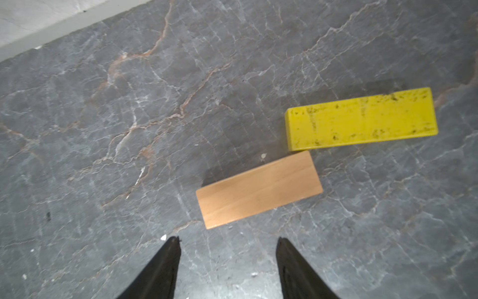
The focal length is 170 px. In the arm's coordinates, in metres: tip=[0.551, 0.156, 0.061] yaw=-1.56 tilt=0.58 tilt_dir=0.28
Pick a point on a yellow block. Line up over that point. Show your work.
Yellow block: at (397, 115)
Going straight down, the gripper lands at: (240, 220)
Gap right in the picture ≈ 0.107 m
Gap up in the picture ≈ 0.075 m
Picture right, in the arm's axes = (cos(yaw), sin(yaw)) = (cos(-1.56), sin(-1.56)) = (0.011, -1.000)
Picture up, in the arm's axes = (-sin(yaw), cos(yaw)) = (1.000, 0.011)
Move = gap right × picture right + gap up × picture up = 0.107 × (0.011, -1.000) + 0.075 × (1.000, 0.011) = (0.076, -0.106) m
New position = tip + move = (0.551, 0.156) + (0.076, -0.106) = (0.627, 0.050) m
Distance to move = √(0.076² + (-0.106)²) = 0.130 m
Lined up already (within 0.02 m)? 0.130 ≥ 0.02, so no
